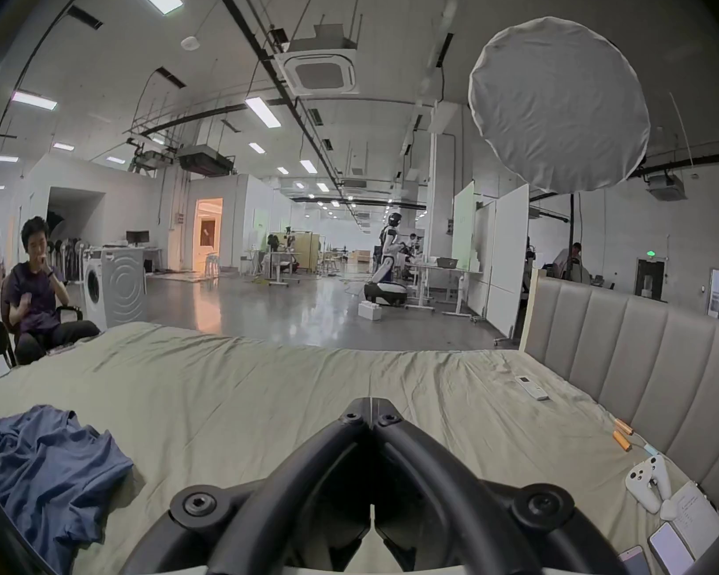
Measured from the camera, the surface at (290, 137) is 6.2m away.
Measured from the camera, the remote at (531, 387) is 0.6m away.
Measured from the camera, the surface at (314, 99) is 5.4m away.
